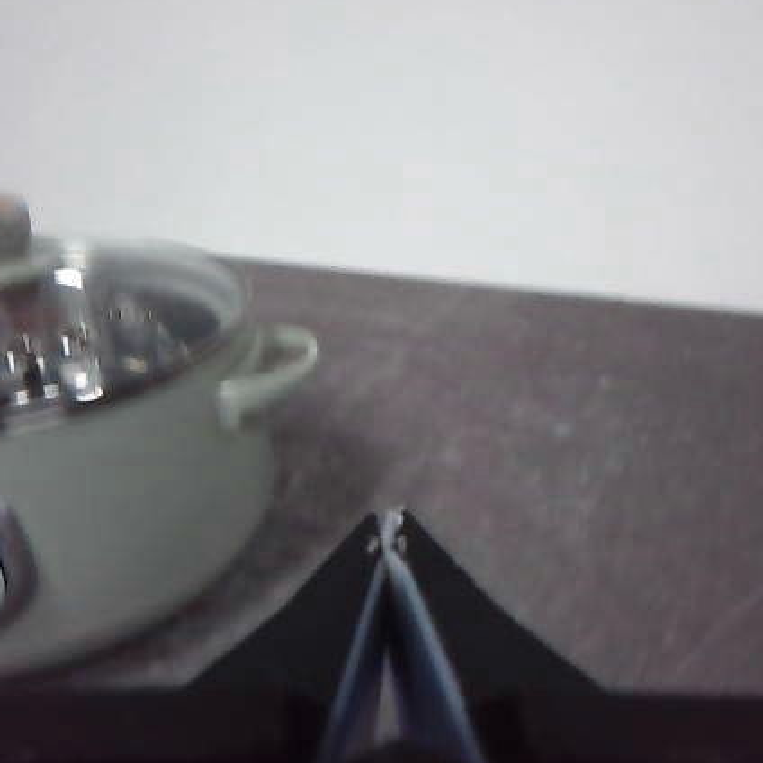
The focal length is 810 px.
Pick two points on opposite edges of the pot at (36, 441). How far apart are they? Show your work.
Actual size: about 19.3 cm
Edge pixels: (57, 240), (57, 661)
Size in the image = 661 - 240 = 421 px
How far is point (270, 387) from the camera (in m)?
0.365
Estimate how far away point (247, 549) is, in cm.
44.9
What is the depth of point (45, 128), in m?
0.952
